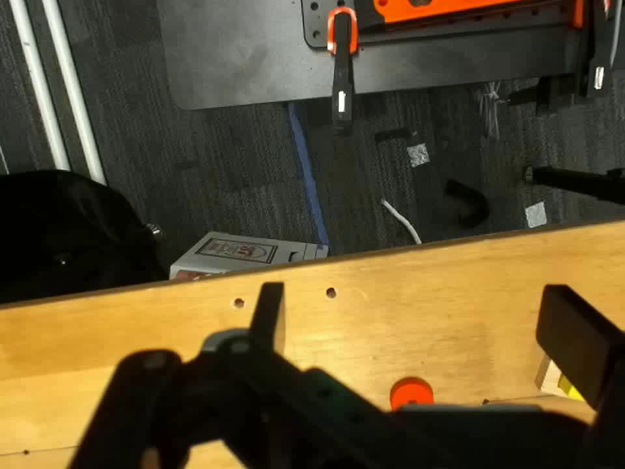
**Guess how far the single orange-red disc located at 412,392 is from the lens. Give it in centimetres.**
40.4 cm.

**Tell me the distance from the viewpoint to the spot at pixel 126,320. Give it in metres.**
0.426 m.

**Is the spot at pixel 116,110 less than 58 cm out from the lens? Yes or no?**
no

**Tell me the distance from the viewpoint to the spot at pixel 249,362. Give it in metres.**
Close to 0.110 m.

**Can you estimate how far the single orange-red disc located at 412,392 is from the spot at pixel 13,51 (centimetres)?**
About 137.7 cm.

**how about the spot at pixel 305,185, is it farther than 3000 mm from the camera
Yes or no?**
no

